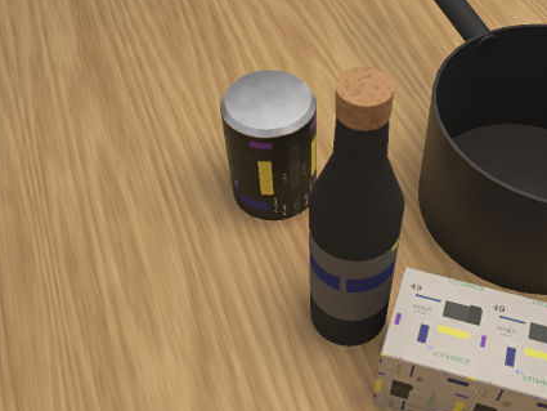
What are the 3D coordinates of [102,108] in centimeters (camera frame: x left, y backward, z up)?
(16.6, -68.1, 9.4)

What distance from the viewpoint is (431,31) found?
73.7 cm

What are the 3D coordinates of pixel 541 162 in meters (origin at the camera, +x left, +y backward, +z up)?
(-0.248, -0.604, 0.040)

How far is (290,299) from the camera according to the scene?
1.750 feet

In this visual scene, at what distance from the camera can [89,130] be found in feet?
2.175

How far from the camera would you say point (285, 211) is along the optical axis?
1.868 feet

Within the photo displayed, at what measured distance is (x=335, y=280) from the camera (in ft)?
1.436

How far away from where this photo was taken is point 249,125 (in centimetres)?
50.1

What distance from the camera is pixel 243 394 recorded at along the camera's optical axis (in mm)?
486

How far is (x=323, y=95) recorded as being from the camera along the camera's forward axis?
2.229 ft

